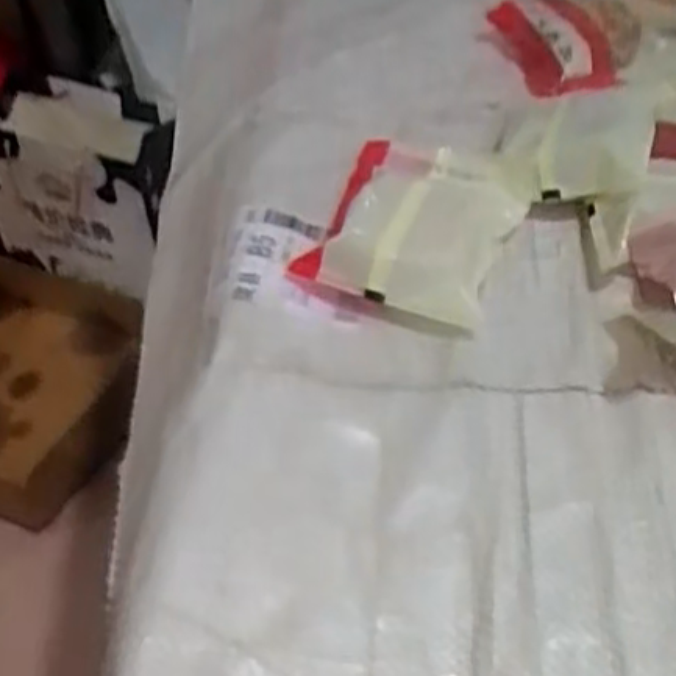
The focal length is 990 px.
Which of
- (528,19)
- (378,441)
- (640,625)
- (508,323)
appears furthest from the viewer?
(528,19)

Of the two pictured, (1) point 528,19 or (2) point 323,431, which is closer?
(2) point 323,431

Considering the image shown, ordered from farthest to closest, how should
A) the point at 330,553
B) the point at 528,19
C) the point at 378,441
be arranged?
the point at 528,19
the point at 378,441
the point at 330,553

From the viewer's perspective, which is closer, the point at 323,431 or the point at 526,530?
the point at 526,530

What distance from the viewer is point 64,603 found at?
110.7 cm

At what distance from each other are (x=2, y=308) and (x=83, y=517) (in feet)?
1.540

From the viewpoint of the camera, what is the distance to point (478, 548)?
0.383 metres

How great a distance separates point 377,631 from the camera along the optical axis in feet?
1.177

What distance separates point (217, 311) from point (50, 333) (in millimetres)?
973

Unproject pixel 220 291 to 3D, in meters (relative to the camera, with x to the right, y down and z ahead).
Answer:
(-0.058, -0.023, 0.496)

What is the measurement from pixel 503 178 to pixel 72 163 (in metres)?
0.793

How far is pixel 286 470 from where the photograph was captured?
1.362ft

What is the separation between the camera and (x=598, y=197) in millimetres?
504

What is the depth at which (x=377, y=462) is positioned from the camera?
0.419 meters

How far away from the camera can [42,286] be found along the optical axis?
146.3cm

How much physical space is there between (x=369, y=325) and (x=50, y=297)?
1084 mm

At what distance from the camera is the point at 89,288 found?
1.415m

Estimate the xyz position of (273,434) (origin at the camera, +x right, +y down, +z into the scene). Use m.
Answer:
(-0.028, 0.042, 0.431)

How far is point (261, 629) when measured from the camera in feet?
1.157

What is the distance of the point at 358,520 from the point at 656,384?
0.485ft

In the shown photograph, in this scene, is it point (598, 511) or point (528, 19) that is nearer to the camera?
point (598, 511)

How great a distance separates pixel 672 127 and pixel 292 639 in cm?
33.6

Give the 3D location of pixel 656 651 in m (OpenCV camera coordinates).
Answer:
(0.112, 0.110, 0.339)
